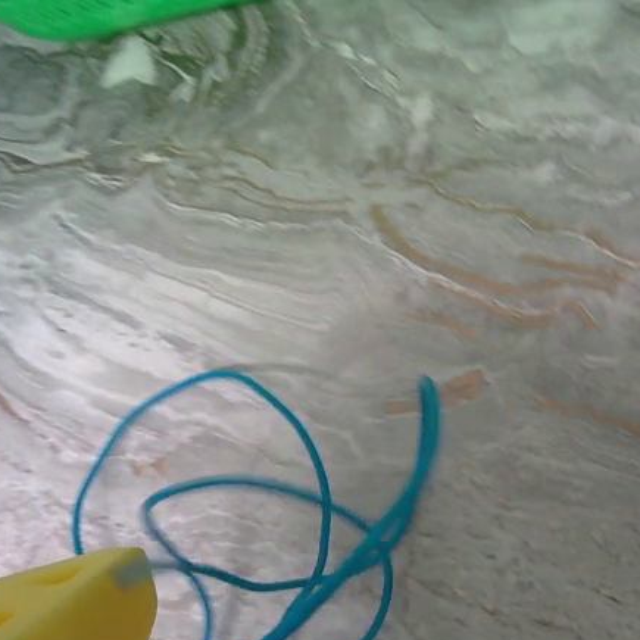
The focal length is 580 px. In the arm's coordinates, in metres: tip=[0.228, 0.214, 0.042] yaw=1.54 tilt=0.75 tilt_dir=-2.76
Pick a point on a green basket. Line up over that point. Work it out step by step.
Green basket: at (96, 22)
Where the gripper would land: (462, 551)
Error right in the picture ≈ -0.102 m
Error up in the picture ≈ 0.151 m
Picture right, in the arm's axes = (cos(yaw), sin(yaw)) = (cos(1.54), sin(1.54)) = (0.031, 1.000)
Picture up, in the arm's axes = (-sin(yaw), cos(yaw)) = (-1.000, 0.031)
Move = error right * picture right + error up * picture up = -0.102 * (0.031, 1.000) + 0.151 * (-1.000, 0.031) = (-0.154, -0.097) m
Goal = tip + move = (0.228, 0.214) + (-0.154, -0.097) = (0.074, 0.117) m
Distance to move = sqrt((-0.154)^2 + (-0.097)^2) = 0.182 m
Lined up to begin with (within 0.02 m)? 0.182 >= 0.02, so no
